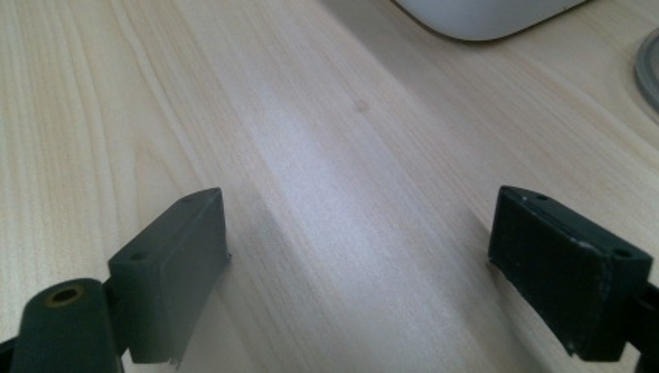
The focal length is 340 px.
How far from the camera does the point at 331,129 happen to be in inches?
4.87

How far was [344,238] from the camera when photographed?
10.3 cm

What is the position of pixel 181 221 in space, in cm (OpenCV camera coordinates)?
(-3.0, 0.7, 6.9)

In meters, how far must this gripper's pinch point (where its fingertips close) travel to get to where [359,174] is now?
0.011

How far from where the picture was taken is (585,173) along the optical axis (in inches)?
4.41

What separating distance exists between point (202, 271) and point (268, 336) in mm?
29

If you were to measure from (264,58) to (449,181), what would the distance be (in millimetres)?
91

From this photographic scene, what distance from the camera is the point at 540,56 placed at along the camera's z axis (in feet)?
0.459

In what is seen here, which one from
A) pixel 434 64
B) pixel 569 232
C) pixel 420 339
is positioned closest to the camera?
pixel 569 232

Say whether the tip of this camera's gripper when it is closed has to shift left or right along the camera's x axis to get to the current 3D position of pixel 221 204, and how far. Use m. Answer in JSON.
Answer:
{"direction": "left", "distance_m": 0.036}

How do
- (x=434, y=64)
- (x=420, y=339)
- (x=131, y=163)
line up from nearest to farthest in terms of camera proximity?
(x=420, y=339), (x=131, y=163), (x=434, y=64)

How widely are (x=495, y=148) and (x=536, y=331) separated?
59 mm

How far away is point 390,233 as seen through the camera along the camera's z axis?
0.339 feet

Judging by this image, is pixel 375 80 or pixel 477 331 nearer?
pixel 477 331

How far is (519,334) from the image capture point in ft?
0.290

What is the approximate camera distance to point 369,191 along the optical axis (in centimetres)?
11.0

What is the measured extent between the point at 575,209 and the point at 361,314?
76mm

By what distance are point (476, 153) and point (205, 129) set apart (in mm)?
98

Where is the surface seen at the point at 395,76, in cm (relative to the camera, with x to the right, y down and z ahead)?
(2.7, -4.4, 13.6)

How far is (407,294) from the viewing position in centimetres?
9.4

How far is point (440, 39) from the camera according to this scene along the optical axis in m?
0.147

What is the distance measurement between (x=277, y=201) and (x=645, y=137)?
0.131 m

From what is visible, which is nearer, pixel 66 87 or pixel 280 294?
pixel 280 294

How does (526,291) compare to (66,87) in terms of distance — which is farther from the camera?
(66,87)

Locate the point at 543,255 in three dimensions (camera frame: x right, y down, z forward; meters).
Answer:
(0.042, 0.014, 0.067)

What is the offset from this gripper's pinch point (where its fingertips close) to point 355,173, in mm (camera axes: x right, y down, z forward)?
(0, -11, 2)

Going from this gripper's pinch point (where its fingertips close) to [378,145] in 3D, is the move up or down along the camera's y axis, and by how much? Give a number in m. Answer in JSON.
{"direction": "up", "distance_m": 0.021}
